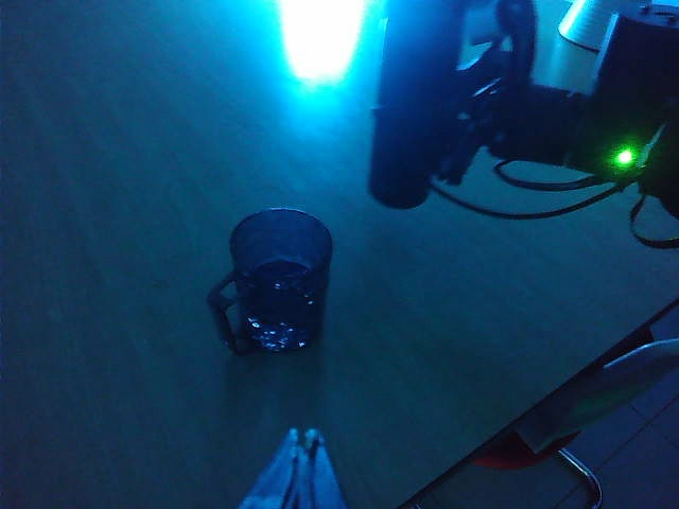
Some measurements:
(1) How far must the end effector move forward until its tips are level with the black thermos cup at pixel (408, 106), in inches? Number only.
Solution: 12.2
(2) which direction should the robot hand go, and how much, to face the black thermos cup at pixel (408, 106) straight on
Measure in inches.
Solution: 2.0 to the right and 0.1 up
